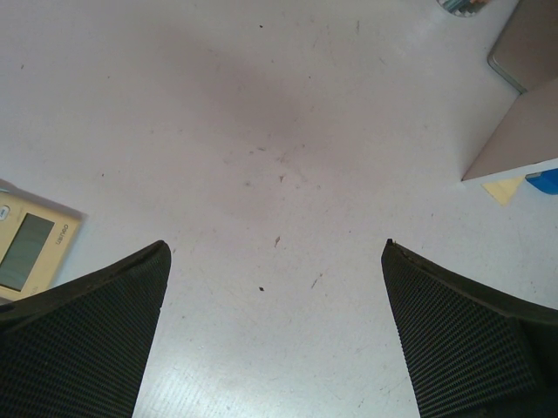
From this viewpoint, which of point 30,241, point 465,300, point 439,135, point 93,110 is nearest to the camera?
point 465,300

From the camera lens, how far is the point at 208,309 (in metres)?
0.316

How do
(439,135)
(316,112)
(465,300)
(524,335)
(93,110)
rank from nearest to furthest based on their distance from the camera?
1. (524,335)
2. (465,300)
3. (93,110)
4. (316,112)
5. (439,135)

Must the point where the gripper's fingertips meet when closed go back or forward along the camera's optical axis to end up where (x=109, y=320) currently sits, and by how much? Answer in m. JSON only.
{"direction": "back", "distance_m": 0.054}

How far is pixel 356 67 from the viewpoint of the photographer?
0.376 metres

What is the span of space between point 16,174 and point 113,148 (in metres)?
0.082

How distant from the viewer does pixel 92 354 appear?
0.287 feet

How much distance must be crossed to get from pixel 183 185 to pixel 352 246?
17.9 cm

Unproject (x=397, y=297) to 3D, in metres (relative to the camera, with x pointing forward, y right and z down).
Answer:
(0.131, 0.045, 0.034)

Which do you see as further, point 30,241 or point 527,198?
point 527,198

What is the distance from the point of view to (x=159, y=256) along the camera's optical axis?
5.37 inches

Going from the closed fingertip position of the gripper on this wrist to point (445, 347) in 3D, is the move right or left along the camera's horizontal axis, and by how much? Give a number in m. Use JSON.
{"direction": "right", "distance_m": 0.048}

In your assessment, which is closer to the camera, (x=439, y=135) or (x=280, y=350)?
(x=280, y=350)

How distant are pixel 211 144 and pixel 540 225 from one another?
0.400 meters

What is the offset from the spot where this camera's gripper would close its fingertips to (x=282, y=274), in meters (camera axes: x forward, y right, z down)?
(0.185, 0.005, 0.047)

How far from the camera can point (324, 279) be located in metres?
0.344

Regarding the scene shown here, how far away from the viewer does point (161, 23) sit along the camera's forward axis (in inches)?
13.10

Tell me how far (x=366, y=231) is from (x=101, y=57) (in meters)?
0.309

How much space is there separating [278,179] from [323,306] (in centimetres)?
13.4

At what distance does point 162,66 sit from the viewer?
1.078ft

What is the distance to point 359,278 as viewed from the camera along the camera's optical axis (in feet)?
1.155

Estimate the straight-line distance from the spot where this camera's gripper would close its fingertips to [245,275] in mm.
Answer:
185

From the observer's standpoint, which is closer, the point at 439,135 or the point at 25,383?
the point at 25,383

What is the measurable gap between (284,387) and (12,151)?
1.060 feet

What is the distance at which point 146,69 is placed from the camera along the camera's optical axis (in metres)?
0.325

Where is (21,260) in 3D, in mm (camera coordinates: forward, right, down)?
(274, -209, 42)

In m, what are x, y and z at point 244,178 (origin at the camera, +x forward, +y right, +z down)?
(0.336, -0.034, -0.029)
